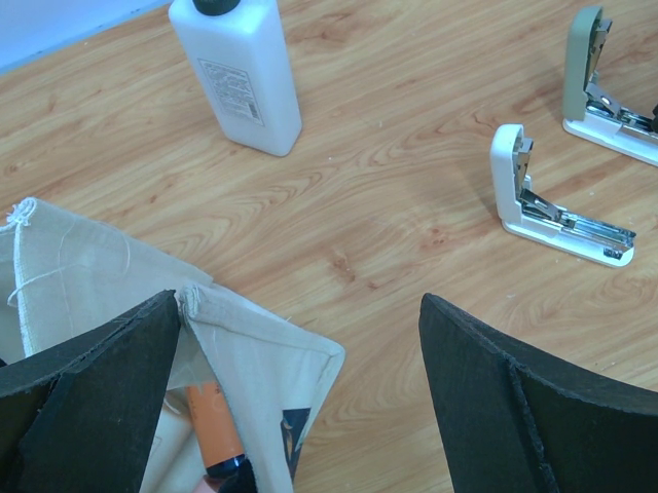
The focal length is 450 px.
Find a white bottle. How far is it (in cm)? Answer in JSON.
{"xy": [228, 30], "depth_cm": 31.3}
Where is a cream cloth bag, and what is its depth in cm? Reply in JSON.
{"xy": [29, 281], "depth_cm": 14.7}
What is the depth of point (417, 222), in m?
0.413
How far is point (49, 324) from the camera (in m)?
0.152
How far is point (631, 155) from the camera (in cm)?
40.6
